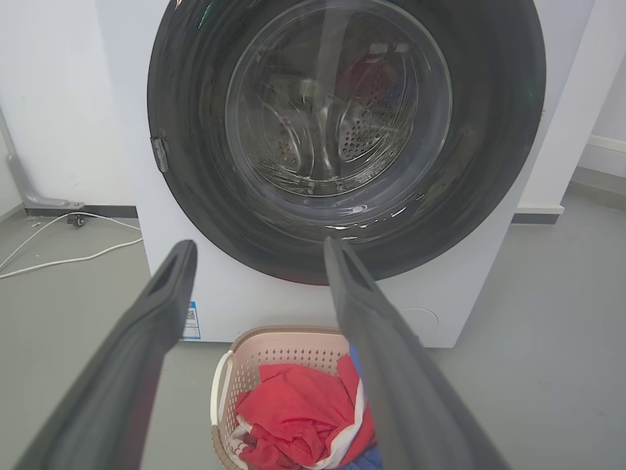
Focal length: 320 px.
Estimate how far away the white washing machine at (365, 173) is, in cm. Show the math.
True span ≈ 59.8 cm
Opposite edges: (130, 173), (529, 173)
Span in the image = 529 - 130 = 399 px
Depth = focal length · true span / span in the image = 320 · 59.8 / 399 = 48.0 cm
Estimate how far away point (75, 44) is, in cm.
90.6
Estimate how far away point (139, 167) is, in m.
0.477
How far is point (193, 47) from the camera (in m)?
0.376
